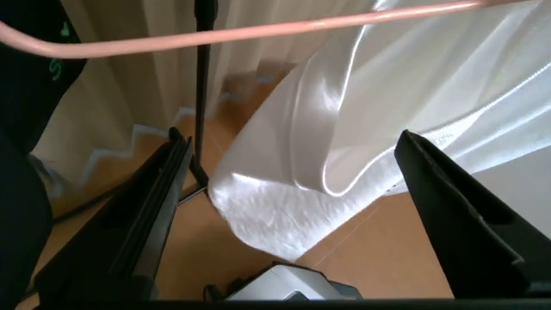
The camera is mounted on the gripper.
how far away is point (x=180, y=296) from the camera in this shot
95.7cm.
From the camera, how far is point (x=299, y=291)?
82.7cm.
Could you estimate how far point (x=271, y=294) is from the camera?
80.2cm.
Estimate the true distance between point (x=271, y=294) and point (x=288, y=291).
5.3cm.
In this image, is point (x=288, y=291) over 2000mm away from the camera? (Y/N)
N.
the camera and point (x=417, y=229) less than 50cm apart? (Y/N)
N.
